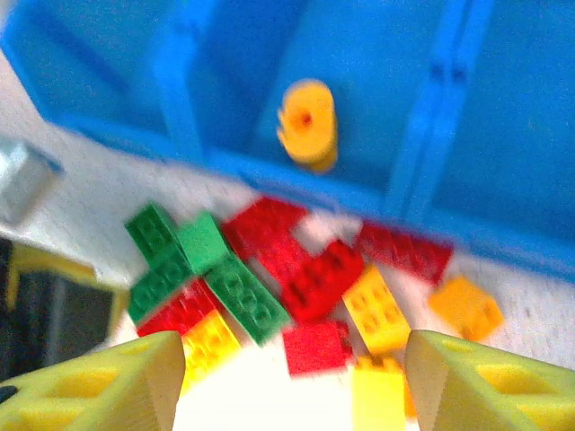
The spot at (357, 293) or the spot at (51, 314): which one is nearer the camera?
The spot at (51, 314).

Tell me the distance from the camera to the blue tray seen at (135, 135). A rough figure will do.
27cm.

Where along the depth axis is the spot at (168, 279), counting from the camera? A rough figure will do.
28cm.

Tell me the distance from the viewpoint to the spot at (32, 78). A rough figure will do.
26cm.

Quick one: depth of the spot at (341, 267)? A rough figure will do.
24cm.

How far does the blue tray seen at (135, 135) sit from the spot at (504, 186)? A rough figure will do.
28cm.

